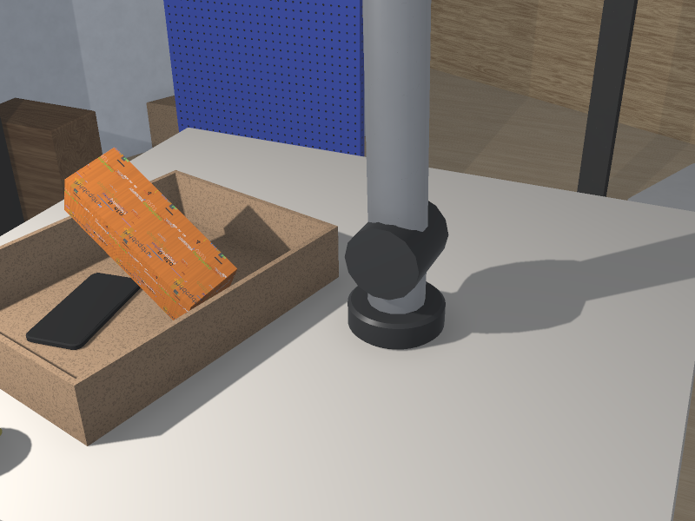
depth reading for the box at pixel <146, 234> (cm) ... 93.4
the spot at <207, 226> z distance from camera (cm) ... 119.8
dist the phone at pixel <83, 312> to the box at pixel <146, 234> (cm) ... 14.1
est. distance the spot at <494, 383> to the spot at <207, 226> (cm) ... 51.2
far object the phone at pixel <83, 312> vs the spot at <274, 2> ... spot at <274, 2>
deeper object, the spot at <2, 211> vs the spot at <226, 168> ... spot at <2, 211>
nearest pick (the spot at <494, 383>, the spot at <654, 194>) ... spot at <494, 383>
